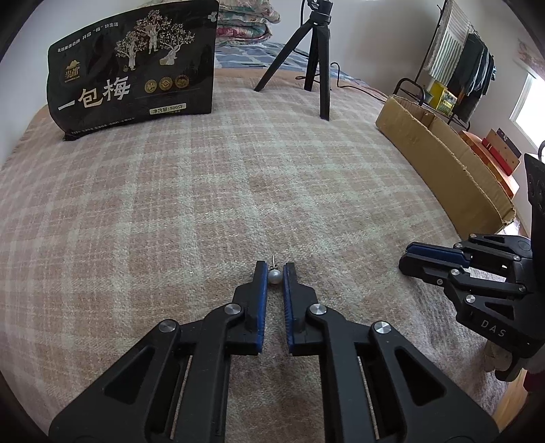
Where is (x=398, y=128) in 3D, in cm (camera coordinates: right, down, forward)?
(18.3, -12.6, 24.9)

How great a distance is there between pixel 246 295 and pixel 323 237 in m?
0.075

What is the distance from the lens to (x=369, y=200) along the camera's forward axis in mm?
179

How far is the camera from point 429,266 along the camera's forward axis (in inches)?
4.73

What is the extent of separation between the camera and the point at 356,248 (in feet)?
0.474

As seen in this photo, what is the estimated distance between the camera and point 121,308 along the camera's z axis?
0.292 feet

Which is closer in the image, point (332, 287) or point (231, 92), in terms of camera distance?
point (332, 287)

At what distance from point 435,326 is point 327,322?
0.126 m

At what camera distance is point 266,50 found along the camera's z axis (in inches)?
29.29

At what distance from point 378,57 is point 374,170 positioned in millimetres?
2001

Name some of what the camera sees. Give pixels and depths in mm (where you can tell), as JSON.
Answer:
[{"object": "black snack bag", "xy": [136, 68], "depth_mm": 158}, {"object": "pearl stud earring", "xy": [274, 277], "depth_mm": 118}, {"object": "tripod", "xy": [317, 58]}]

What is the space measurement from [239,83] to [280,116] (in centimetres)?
13.7

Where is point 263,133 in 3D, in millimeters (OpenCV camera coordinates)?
(-11, -88, 215)

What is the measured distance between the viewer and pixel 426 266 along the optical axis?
122 mm

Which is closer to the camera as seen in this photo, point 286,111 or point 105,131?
point 105,131

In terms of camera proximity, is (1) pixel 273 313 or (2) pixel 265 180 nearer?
(1) pixel 273 313

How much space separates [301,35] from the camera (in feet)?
0.763

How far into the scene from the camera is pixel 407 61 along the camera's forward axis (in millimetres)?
1377
